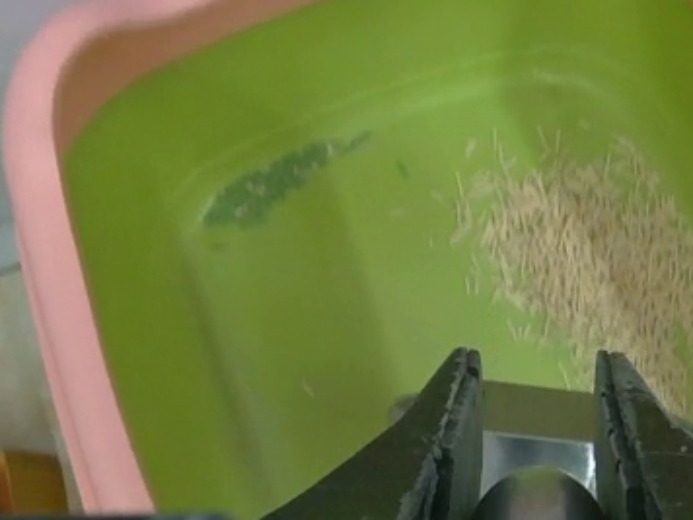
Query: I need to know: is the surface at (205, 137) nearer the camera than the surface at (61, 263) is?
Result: no
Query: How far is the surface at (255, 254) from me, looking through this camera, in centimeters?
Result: 39.9 centimetres
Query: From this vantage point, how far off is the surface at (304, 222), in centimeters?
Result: 40.0 centimetres
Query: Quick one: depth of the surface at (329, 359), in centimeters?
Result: 38.2 centimetres
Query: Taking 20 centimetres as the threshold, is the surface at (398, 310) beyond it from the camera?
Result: yes
